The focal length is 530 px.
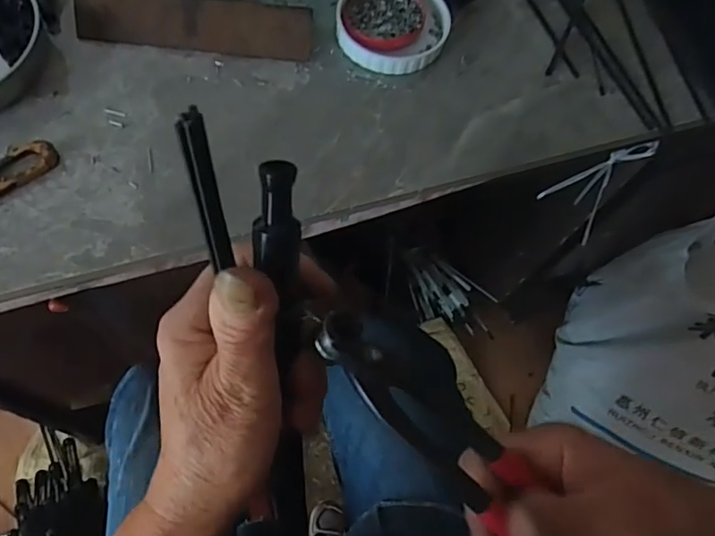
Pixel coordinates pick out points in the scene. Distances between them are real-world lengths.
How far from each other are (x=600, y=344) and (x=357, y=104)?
0.805 metres

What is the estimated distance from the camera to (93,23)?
0.419 metres

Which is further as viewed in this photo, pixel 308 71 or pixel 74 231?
pixel 308 71

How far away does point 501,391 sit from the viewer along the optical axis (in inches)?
45.63

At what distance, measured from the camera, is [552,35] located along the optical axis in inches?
19.07

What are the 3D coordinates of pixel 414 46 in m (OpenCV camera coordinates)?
(0.043, -0.175, 0.453)

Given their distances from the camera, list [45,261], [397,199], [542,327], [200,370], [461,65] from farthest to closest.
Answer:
[542,327] > [461,65] > [397,199] > [45,261] > [200,370]

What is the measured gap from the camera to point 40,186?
36.0 centimetres

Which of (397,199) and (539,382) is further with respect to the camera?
(539,382)

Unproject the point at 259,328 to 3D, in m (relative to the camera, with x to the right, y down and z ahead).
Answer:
(-0.036, 0.022, 0.189)

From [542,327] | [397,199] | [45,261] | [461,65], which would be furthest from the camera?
[542,327]

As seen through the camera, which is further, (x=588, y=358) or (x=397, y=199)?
(x=588, y=358)

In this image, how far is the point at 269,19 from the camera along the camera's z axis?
429 mm

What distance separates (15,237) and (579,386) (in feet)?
3.239

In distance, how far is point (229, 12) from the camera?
42.3 cm

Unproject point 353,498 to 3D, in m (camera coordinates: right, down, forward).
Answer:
(-0.004, 0.219, 0.487)

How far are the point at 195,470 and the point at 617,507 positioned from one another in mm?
168

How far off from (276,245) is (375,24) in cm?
32.4

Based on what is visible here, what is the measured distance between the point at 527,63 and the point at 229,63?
24.1cm

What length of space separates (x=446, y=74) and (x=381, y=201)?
13.3cm

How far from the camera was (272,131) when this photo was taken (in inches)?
15.85

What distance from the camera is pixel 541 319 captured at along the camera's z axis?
1.152 meters

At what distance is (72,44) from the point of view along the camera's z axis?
16.74 inches
